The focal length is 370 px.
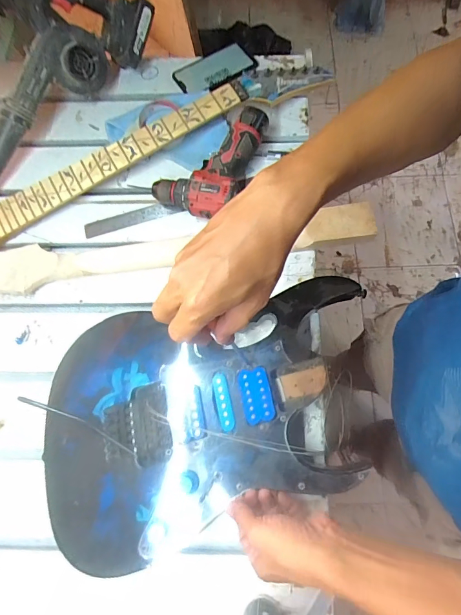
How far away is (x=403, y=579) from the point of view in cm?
31.9

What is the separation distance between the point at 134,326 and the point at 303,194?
34.2cm

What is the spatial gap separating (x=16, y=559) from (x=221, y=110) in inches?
27.93

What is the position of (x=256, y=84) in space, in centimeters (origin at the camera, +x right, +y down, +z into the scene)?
(4.6, -38.8, 60.7)

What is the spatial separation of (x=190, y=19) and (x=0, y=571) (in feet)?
5.758

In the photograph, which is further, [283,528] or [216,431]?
[216,431]

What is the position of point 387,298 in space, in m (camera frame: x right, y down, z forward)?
(0.586, -0.039, 1.322)

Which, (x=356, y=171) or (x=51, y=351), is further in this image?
(x=51, y=351)

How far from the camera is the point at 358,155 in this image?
27.2 centimetres

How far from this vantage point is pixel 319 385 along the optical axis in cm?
49.7

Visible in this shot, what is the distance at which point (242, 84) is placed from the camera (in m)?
0.606

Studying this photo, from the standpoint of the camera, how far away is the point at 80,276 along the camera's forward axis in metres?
0.595

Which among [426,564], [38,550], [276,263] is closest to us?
[276,263]

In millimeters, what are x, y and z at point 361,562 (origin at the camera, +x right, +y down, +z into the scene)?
(118, 223, 335)

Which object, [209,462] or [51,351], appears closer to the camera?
[209,462]

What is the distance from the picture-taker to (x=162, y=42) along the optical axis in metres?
1.626

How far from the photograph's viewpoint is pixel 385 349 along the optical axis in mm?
621

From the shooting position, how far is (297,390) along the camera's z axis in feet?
1.636

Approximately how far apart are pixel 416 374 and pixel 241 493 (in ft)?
0.857

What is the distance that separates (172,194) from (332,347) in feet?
3.001

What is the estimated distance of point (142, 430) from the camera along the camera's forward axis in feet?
1.589

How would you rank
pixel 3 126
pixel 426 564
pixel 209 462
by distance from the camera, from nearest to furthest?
pixel 426 564 → pixel 209 462 → pixel 3 126

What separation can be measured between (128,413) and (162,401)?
0.157ft
